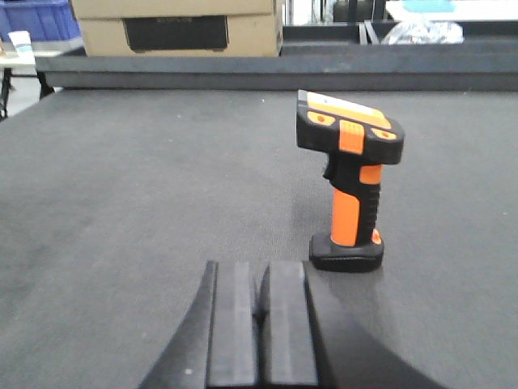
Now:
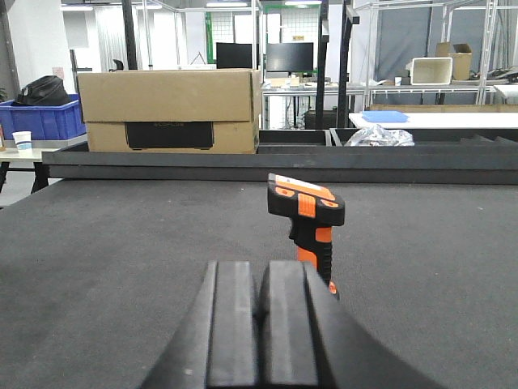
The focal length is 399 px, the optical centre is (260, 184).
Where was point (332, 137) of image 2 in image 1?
[367, 32]
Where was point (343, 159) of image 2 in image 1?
[384, 61]
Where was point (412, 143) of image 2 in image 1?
[461, 38]
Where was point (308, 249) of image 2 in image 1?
[349, 192]
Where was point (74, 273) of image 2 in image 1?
[69, 207]
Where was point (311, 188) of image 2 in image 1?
[358, 112]
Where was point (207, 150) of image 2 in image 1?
[221, 52]
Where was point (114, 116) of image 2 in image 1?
[109, 11]
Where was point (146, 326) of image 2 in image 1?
[148, 279]
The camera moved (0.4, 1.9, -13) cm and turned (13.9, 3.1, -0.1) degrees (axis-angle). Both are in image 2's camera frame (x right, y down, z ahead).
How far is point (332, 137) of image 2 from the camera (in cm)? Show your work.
In image 1: (367, 32)
Lens distortion: small
Without the rotation = (367, 32) rotated by (-13.9, -3.1, 0.1) degrees = (339, 137)
Shift in x = 339 - 332 = 7 px, too small to triangulate
Estimated depth: about 194.2 cm
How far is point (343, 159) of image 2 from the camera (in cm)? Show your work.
In image 1: (384, 61)
Lens distortion: small
Without the rotation = (384, 61) rotated by (-13.9, -3.1, 0.1) degrees = (356, 163)
Shift in x = 356 - 343 = 13 px
Pixels from centre = 356 - 260 = 96 px
Depth = (focal length * move right - pixels from centre * move ahead) / shift = (399 * 0.4 - 96 * (-13)) / 13 = (159.6 - (-1248)) / 13 = 1407.6 / 13 = 108.3 cm
